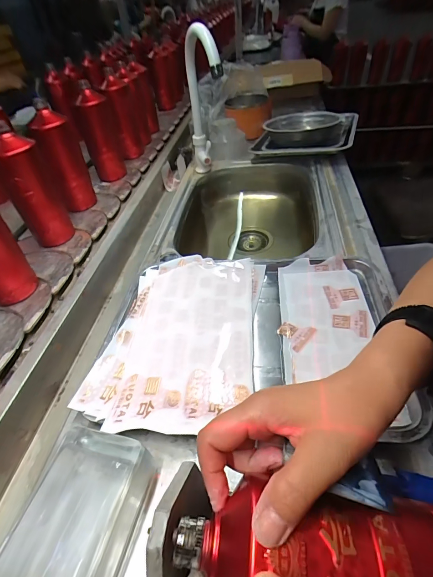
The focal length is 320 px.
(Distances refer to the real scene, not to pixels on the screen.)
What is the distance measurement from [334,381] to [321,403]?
0.025 metres

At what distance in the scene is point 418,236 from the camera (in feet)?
5.290

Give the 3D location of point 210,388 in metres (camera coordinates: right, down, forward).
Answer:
(-0.007, 0.120, 0.379)

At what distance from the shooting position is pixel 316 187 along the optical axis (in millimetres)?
722

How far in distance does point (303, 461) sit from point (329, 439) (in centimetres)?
1.9

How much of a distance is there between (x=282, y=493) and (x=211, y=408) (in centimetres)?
19.6

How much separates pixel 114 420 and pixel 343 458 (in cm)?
26.0

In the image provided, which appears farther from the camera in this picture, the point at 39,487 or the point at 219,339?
the point at 219,339

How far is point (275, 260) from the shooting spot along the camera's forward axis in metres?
0.522

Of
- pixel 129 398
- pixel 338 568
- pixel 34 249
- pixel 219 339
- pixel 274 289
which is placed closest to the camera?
pixel 338 568

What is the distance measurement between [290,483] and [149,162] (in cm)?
87.5

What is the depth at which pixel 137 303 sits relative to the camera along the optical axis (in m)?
0.501

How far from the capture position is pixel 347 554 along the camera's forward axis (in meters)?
0.161

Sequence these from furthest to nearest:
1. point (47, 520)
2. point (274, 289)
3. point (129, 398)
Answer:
point (274, 289) > point (129, 398) > point (47, 520)

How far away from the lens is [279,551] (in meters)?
0.160

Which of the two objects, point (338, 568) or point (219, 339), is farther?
point (219, 339)

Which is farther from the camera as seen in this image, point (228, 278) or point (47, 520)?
point (228, 278)

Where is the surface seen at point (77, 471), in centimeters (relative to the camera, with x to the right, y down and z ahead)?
(-12.9, 17.0, 29.4)

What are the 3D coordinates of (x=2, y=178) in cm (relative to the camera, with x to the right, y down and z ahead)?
(-37.4, -19.2, 55.2)

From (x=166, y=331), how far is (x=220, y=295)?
10.1 cm

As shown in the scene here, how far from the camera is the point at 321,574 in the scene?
156mm

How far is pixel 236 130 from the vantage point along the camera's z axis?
86.7 cm

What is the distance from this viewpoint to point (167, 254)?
23.89 inches
